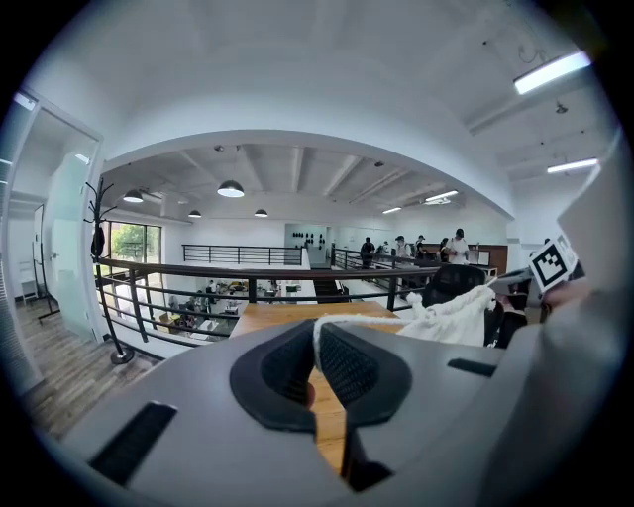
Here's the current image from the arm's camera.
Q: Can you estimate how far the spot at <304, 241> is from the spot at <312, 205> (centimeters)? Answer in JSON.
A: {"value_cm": 168.8}
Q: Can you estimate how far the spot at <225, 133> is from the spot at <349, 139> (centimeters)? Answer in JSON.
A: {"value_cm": 106.4}
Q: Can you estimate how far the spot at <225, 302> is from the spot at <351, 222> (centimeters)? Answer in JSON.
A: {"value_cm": 684.4}
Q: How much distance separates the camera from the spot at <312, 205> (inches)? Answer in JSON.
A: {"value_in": 260.7}
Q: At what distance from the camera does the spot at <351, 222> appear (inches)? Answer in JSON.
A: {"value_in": 275.7}
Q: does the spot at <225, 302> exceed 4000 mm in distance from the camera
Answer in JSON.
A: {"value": true}
